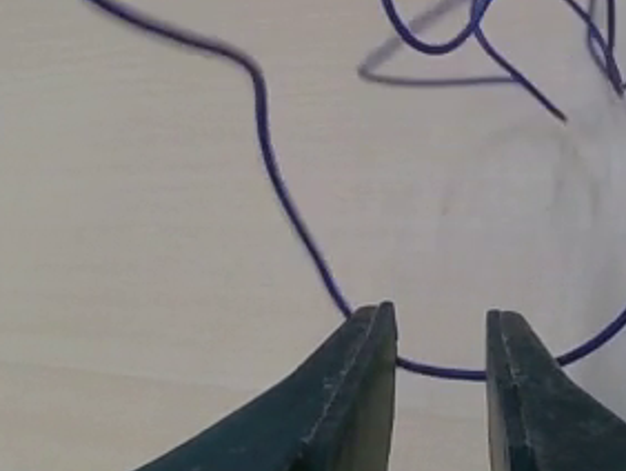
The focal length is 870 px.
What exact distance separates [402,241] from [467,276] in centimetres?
2.5

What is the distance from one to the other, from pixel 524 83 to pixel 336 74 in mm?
71

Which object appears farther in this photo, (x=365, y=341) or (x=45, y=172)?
(x=45, y=172)

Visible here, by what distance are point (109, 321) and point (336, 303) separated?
0.290ft

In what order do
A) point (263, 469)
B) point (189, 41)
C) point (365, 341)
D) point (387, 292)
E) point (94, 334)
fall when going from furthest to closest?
point (189, 41) → point (94, 334) → point (387, 292) → point (365, 341) → point (263, 469)

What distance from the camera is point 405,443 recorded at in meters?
0.239

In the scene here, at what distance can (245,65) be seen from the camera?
0.329 meters

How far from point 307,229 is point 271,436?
0.193 metres

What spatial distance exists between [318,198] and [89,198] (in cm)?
10.1

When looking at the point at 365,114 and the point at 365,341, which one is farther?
the point at 365,114

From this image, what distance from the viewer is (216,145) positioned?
1.050ft

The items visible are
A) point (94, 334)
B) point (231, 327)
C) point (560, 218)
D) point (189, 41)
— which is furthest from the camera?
point (189, 41)

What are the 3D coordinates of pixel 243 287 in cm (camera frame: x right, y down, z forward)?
(-2.2, 1.7, 28.9)

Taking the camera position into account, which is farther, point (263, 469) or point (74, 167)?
point (74, 167)

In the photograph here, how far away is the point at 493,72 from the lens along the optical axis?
10.61 inches

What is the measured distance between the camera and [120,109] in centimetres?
35.4

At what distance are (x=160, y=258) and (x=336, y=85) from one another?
8.5cm

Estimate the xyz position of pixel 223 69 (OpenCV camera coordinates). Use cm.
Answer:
(-3.2, -6.2, 33.4)

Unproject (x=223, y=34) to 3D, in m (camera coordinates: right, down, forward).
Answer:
(-0.033, -0.077, 0.341)

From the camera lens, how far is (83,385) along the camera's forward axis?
1.012 ft

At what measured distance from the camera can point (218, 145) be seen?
319 mm

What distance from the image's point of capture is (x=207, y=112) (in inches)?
12.94

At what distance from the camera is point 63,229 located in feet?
1.130
